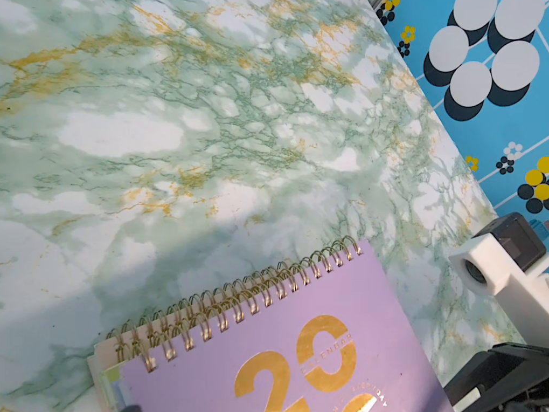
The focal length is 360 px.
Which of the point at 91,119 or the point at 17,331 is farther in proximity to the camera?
the point at 91,119

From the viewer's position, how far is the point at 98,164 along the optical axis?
0.869 ft

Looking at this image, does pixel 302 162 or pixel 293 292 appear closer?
pixel 293 292

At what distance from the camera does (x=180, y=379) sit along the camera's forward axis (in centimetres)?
16.1

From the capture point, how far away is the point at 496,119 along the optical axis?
65.8cm

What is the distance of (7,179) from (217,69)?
0.687 ft

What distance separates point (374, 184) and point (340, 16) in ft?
1.037

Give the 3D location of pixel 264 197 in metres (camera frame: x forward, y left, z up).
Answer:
(0.332, 0.006, 0.007)

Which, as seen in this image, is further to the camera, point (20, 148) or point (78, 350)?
point (20, 148)

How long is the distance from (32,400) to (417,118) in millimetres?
594

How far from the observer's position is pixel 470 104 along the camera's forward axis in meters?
0.688

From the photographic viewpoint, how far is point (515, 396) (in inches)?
7.05

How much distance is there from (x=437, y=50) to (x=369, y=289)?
664 mm

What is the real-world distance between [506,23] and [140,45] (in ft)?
2.067

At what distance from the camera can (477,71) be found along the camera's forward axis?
26.38 inches

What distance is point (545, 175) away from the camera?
24.12 inches

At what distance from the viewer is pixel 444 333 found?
380 millimetres

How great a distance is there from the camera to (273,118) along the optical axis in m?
0.391

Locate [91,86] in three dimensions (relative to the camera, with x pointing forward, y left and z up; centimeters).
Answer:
(29.0, 13.3, 8.2)

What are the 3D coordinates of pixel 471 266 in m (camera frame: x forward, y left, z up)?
(0.220, -0.128, -0.037)

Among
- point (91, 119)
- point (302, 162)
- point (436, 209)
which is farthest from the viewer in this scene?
point (436, 209)

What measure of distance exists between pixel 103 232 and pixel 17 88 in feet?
0.346

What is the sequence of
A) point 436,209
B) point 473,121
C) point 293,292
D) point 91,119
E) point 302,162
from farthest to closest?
point 473,121 → point 436,209 → point 302,162 → point 91,119 → point 293,292
